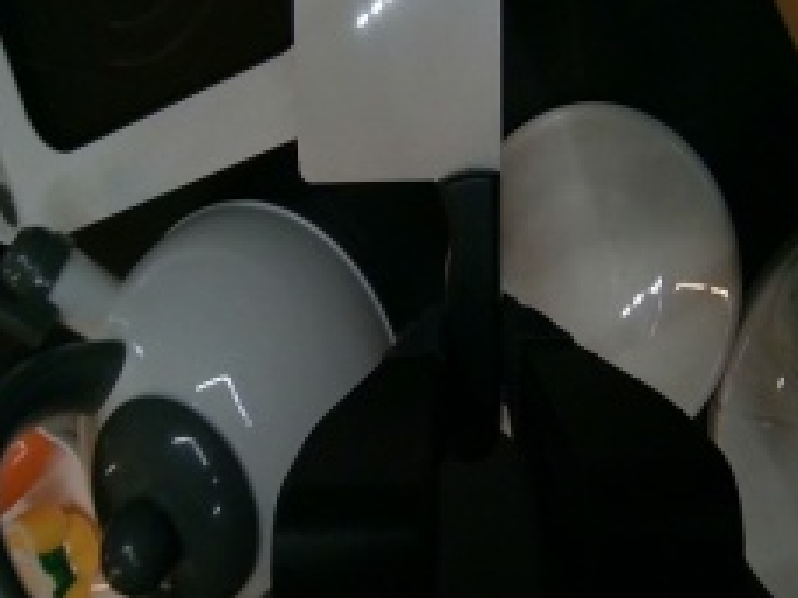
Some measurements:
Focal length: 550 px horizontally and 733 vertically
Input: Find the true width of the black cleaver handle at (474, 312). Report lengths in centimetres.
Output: Somewhere near 1.3 centimetres.
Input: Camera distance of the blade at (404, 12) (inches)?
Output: Close to 4.6 inches.
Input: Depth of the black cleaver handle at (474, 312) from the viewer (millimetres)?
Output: 123 millimetres from the camera.
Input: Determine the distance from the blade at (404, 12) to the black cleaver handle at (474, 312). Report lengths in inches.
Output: Somewhere around 2.0 inches.
